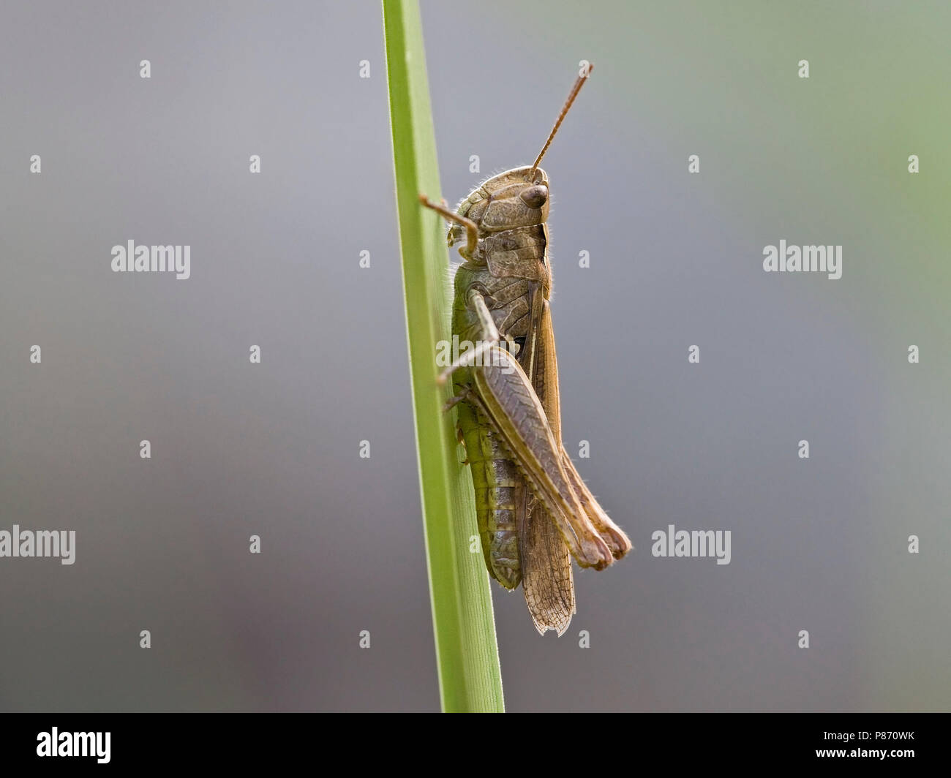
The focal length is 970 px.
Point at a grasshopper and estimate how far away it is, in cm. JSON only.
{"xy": [519, 395], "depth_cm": 4.0}
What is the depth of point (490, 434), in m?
0.04
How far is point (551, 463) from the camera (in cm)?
4.0
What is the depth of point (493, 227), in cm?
4.3
